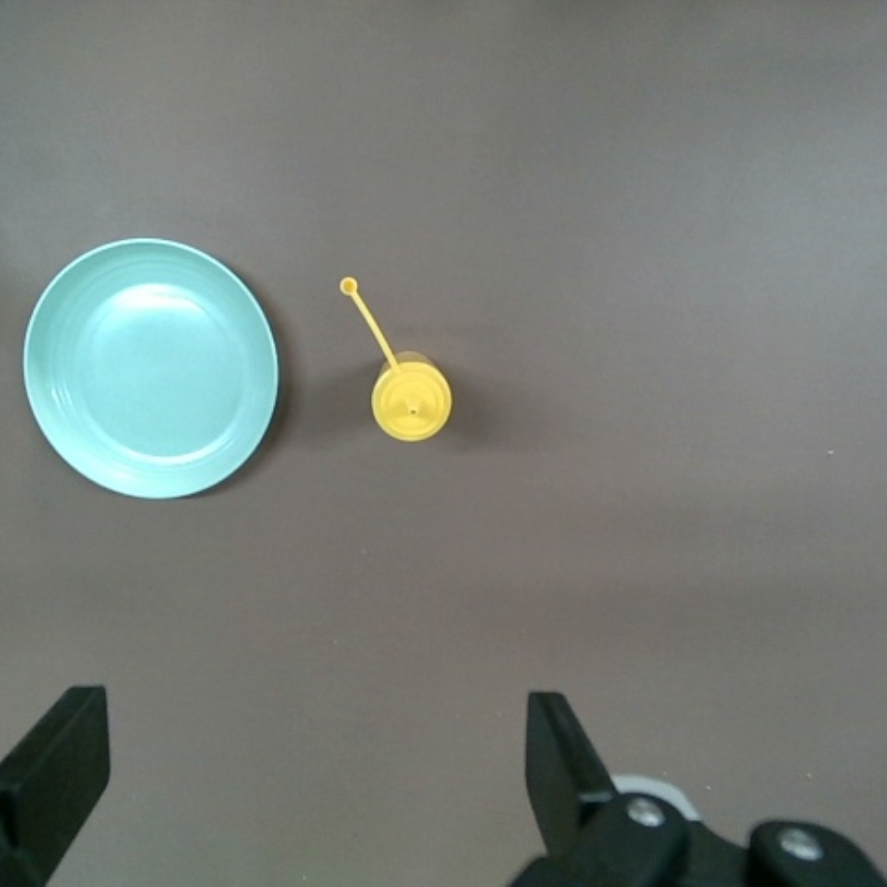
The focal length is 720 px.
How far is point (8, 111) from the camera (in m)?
0.547
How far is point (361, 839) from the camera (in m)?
0.638
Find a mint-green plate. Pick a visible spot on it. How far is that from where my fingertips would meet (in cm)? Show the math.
Where the fingertips would meet: at (323, 706), depth ≈ 16.4 cm
Mint-green plate: at (150, 346), depth ≈ 56.6 cm
Forward = object depth − fingertip depth = 56.6 − 16.4 = 40.2 cm
Right of the fingertips ≈ -16.3 cm
Down from the fingertips ≈ -13.9 cm
Straight-line distance = √(forward² + right² + down²) = √(40.2² + (-16.3)² + (-13.9)²) = 45.6 cm
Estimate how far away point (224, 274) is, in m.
0.535
